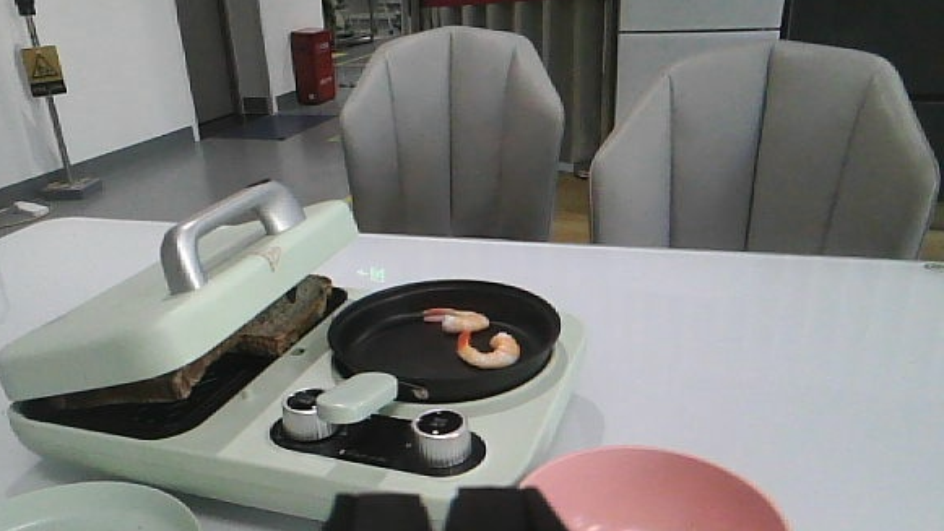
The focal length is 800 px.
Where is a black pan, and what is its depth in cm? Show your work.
Position in the image: (379, 335)
Edge pixels: (329, 341), (554, 341)
Span in pixels = 554 - 329 = 225 px
True span ~ 15.6 cm
Distance = focal length * true span / span in pixels = 800 * 15.6 / 225 = 55.5 cm
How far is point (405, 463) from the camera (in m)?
0.443
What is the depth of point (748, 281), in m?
0.803
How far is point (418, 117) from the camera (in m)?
1.807
